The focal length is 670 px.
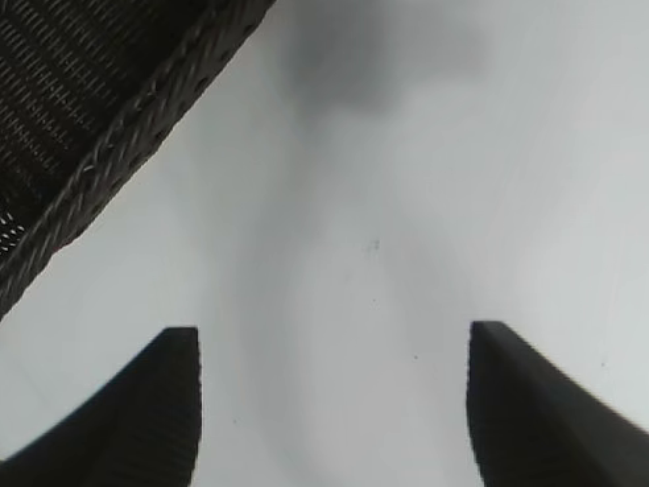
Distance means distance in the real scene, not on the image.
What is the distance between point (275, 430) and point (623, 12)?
0.25 metres

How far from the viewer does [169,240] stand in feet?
1.17

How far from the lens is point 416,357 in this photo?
0.32 m

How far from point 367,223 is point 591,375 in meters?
0.12

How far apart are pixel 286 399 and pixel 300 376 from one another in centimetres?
1.4

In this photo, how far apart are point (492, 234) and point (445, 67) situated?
7.7cm

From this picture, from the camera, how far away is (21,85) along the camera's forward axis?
0.35 m

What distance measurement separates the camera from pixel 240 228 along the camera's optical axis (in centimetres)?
34.3

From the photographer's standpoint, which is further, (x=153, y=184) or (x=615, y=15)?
(x=153, y=184)

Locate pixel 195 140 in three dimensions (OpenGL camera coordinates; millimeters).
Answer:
(-66, 53, -343)

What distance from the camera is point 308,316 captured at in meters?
0.34

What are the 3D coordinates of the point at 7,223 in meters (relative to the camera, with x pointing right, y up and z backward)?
(-0.172, 0.011, -0.368)

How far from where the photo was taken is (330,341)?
0.34 metres

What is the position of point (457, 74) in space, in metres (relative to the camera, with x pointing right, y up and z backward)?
(0.059, 0.075, -0.297)

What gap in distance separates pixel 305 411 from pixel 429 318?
0.265 ft

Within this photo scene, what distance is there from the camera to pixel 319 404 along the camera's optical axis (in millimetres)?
343

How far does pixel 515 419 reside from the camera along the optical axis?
99mm

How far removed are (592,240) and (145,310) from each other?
227 millimetres

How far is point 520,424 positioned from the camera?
97 millimetres
